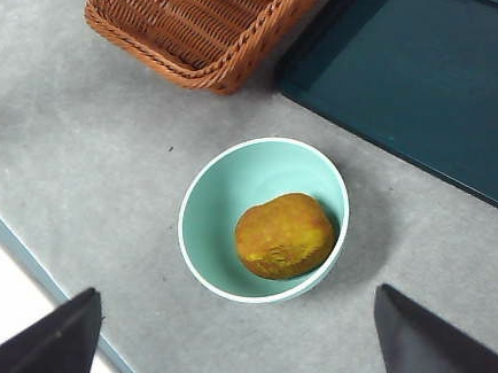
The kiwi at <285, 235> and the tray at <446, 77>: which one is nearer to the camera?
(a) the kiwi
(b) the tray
a
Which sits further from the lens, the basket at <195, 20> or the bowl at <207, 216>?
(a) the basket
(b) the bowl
a
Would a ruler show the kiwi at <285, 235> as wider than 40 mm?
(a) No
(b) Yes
b
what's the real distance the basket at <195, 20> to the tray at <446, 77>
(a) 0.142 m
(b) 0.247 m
b
